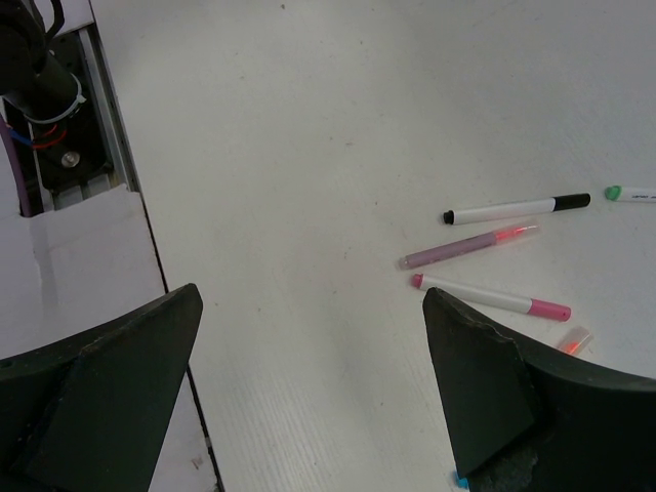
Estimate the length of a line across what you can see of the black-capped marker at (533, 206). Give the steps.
True size: about 12.5 cm
Endpoints: (442, 219), (590, 199)
Size in pixels = sqrt((590 - 442)^2 + (219 - 199)^2) = 149 px
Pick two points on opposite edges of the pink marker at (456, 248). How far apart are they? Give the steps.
True size: about 12.1 cm
Endpoints: (398, 265), (535, 226)
Size in pixels = sqrt((535 - 398)^2 + (265 - 226)^2) = 142 px
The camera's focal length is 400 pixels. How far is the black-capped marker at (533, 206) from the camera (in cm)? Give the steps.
Distance from the camera = focal length * true size / size in pixels = 400 * 12.5 / 149 = 33.6 cm
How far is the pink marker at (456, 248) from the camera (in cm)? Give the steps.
Distance from the camera = focal length * true size / size in pixels = 400 * 12.1 / 142 = 34.1 cm
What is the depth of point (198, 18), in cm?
45.7
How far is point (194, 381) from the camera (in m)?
0.327
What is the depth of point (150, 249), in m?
0.369
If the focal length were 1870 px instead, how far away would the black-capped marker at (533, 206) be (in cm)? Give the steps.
Distance from the camera = focal length * true size / size in pixels = 1870 * 12.5 / 149 = 156.9 cm
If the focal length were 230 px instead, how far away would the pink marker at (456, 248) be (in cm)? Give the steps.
Distance from the camera = focal length * true size / size in pixels = 230 * 12.1 / 142 = 19.6 cm
